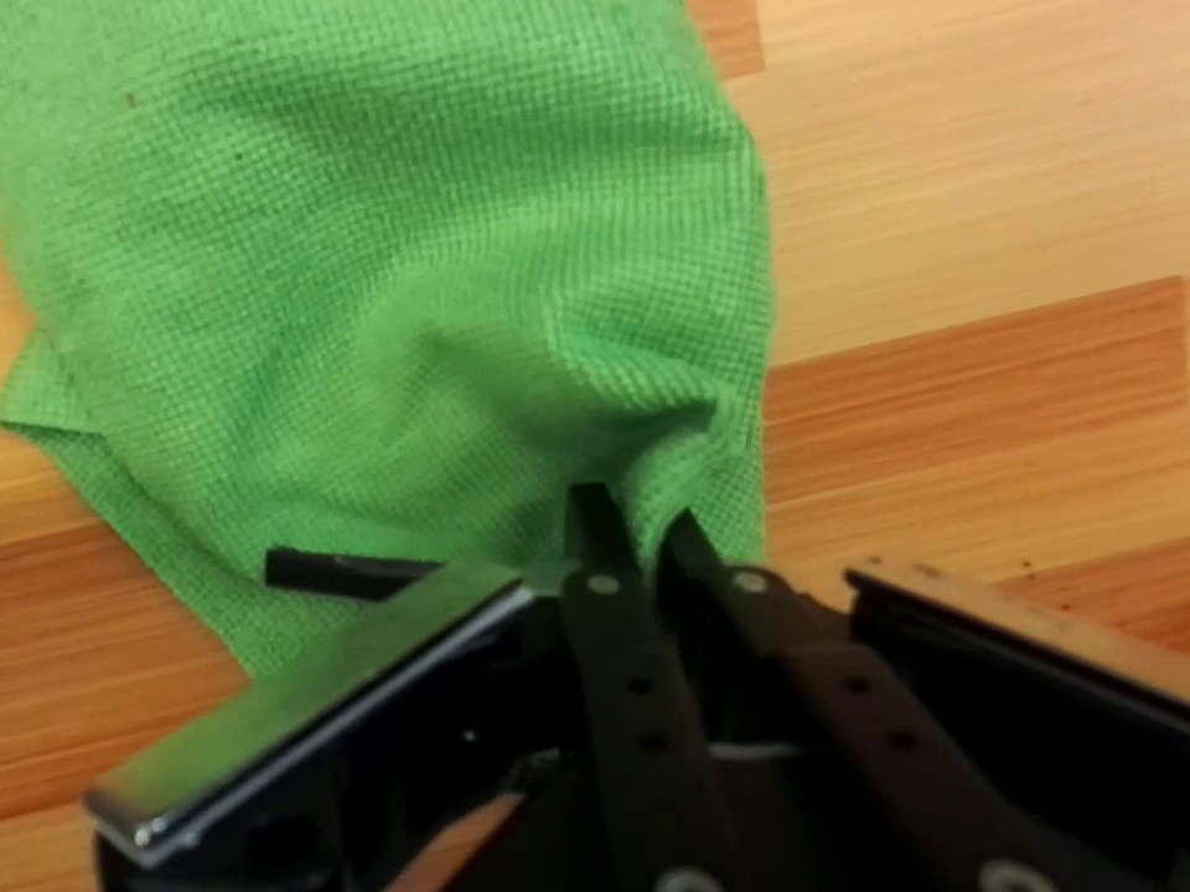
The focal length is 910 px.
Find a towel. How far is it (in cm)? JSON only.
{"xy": [288, 249], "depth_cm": 16.9}
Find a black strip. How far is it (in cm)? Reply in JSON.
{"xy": [343, 574], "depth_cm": 17.3}
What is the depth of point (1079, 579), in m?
0.21
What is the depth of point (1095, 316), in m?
0.20
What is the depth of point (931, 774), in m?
0.08
